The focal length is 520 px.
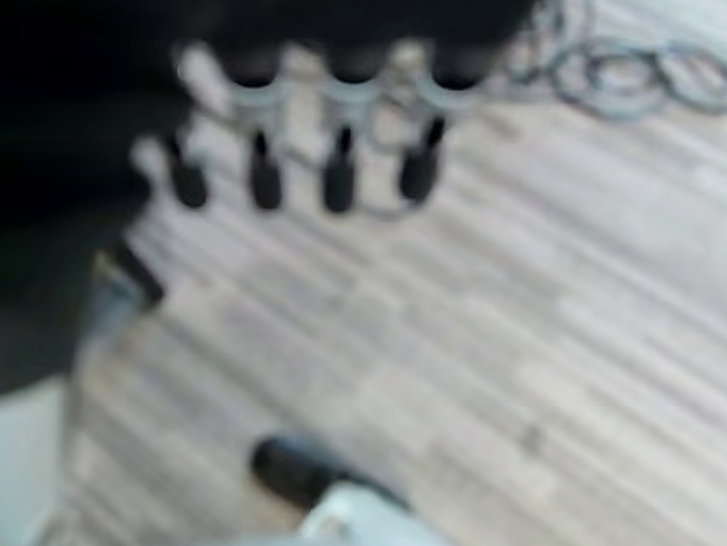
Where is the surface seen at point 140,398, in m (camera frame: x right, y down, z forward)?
(-0.270, 0.153, 0.603)

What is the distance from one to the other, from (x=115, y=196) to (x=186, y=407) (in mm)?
547

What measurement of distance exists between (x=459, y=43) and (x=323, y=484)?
20.41 inches

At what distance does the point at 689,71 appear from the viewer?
914mm

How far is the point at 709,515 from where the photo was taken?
61.7cm

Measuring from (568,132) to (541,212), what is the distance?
6.07 inches

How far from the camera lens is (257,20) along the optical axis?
89mm

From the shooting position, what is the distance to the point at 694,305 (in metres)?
0.73

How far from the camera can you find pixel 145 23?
66mm

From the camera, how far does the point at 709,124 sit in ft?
2.86

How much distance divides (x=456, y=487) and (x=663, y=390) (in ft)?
0.95

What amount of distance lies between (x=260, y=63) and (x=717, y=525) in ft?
2.38

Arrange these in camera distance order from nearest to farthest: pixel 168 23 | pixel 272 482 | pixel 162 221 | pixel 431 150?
pixel 168 23 < pixel 431 150 < pixel 272 482 < pixel 162 221

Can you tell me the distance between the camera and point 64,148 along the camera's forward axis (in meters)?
0.10

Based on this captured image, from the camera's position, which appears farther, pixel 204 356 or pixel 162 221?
pixel 162 221

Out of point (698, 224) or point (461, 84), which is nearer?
point (461, 84)

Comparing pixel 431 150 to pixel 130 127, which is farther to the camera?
pixel 431 150

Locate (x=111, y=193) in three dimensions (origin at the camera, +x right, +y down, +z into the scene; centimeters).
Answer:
(-5.5, -1.7, 11.0)

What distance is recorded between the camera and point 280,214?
2.401 ft

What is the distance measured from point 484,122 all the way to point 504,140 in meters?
0.04

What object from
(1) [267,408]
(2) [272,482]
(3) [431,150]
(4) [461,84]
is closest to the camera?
(4) [461,84]

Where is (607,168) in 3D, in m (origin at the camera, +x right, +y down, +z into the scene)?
(0.356, -0.151, 0.819)

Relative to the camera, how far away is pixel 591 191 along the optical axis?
798 millimetres
